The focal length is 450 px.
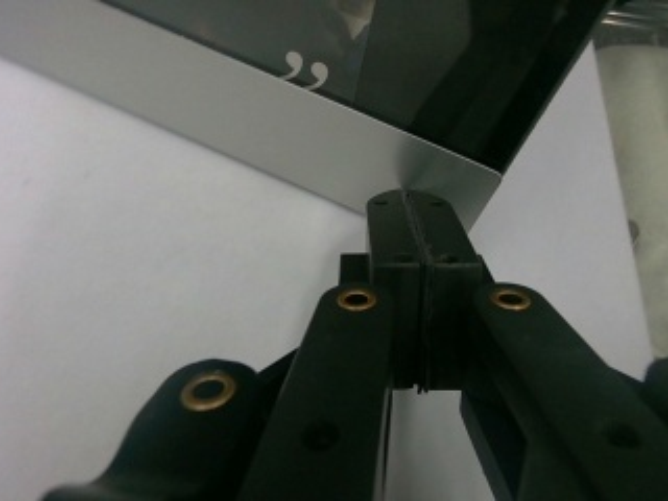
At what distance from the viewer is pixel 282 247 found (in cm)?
11.1

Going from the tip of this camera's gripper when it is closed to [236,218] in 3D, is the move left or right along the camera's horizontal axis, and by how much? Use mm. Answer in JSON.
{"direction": "left", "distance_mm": 38}

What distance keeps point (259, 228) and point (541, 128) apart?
8.6 cm

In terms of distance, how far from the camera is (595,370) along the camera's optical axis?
0.173 ft

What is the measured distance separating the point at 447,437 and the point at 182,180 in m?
0.087

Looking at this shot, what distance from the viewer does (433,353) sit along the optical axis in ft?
0.246

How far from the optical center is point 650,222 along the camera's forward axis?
166mm

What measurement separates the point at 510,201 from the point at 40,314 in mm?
115

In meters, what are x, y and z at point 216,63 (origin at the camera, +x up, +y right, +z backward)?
(0.040, -0.025, -0.100)

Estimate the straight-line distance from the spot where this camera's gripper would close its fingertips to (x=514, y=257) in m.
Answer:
0.033

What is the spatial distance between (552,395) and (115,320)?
90mm

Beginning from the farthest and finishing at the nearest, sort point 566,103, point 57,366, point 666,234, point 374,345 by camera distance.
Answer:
point 666,234 → point 566,103 → point 57,366 → point 374,345

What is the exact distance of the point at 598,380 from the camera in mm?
51

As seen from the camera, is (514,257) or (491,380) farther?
(514,257)

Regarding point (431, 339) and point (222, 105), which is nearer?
point (431, 339)

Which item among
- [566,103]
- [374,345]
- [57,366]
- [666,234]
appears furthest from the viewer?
[666,234]

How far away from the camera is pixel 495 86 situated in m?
0.074

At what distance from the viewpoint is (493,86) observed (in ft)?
0.243

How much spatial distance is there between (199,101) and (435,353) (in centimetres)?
7.9

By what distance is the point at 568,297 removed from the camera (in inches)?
4.30

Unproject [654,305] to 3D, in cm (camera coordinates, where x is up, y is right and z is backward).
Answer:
(-2.0, 11.8, -15.5)

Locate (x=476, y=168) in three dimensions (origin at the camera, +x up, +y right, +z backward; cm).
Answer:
(1.6, 2.7, -8.4)

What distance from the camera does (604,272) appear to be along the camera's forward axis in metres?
0.112

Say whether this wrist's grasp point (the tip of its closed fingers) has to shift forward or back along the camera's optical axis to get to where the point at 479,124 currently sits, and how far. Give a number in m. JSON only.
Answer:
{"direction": "back", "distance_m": 0.027}

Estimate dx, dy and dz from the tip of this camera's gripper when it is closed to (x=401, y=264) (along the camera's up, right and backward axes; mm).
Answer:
(-7, -4, 35)

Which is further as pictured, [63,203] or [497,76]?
[63,203]

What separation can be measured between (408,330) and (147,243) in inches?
2.65
